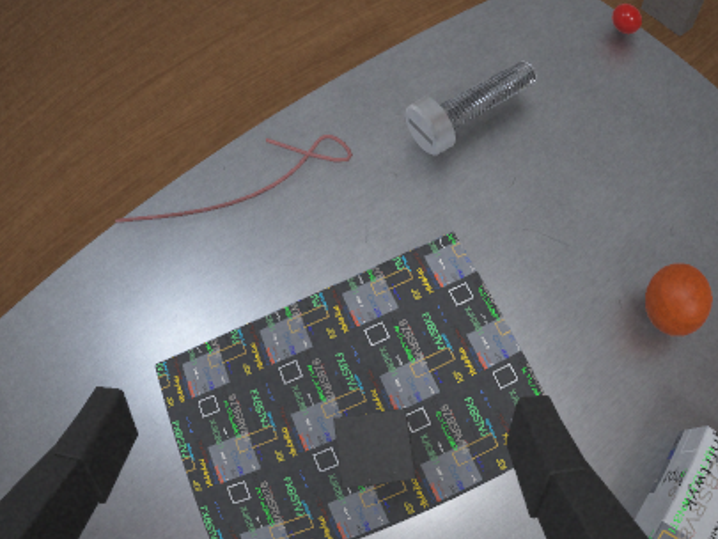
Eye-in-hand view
(1) Tell me whether the ball at column 678, row 300 is closer to the camera than the point at column 149, row 20. Answer in JSON.
Solution: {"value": true}
(2) Say the depth of the point at column 447, row 318. Answer in cm. Answer in JSON.
Solution: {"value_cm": 25.5}
(3) Could you figure out which of the book at column 344, row 364 and the bolt at column 463, row 107 is farther away? Answer in JSON.
Solution: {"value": "bolt"}
(4) Are the camera and the block at column 374, row 449 separated by more than 10 cm? Answer in JSON.
Solution: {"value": true}
(5) Has the point at column 302, row 376 got more than 10 cm of space between it and the camera? Answer in JSON.
Solution: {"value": true}
